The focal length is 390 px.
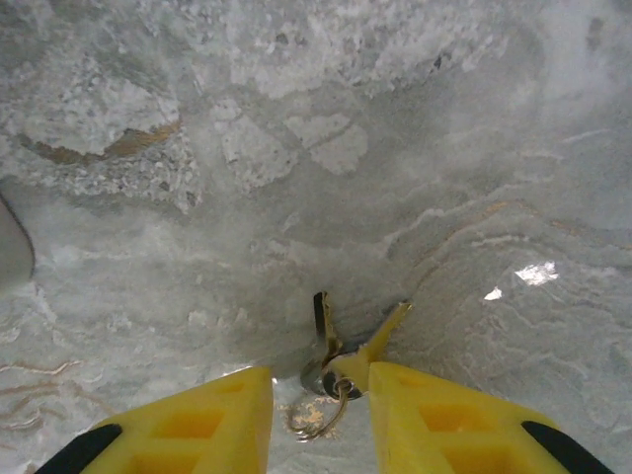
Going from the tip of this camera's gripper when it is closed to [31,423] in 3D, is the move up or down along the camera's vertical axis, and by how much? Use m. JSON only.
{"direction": "down", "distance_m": 0.021}

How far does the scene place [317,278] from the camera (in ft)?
0.292

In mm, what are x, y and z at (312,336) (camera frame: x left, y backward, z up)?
(1, -94, -24)

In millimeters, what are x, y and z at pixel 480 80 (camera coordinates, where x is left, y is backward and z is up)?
(-31, -72, 30)

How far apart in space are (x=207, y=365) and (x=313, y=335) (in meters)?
0.030

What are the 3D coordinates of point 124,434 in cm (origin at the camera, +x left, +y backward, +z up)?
(3.1, -6.2, -3.2)

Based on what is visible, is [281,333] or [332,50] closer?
[332,50]

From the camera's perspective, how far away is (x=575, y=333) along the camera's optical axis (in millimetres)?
85

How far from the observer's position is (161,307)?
0.097 metres

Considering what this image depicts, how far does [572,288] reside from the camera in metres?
0.082

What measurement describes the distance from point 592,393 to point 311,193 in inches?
3.14

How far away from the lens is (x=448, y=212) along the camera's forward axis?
0.081m

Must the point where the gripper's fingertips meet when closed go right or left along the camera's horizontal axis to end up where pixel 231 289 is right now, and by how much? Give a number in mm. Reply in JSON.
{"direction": "left", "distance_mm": 22}

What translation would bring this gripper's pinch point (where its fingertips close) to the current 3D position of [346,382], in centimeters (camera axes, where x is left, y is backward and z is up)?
(-0.6, -0.2, 0.0)

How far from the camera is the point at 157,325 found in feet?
0.325

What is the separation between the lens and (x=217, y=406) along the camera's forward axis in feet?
0.234

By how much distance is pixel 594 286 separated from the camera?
3.19 inches

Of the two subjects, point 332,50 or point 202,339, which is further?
point 202,339

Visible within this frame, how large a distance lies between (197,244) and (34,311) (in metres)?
0.054

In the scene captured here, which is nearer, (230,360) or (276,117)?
(276,117)

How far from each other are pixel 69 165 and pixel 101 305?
3.6cm

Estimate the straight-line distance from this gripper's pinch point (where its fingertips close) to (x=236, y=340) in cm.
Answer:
2.4

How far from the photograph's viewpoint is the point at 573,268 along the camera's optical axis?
81mm

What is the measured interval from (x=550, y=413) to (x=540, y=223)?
0.157 ft

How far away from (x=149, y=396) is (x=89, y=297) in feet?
0.106
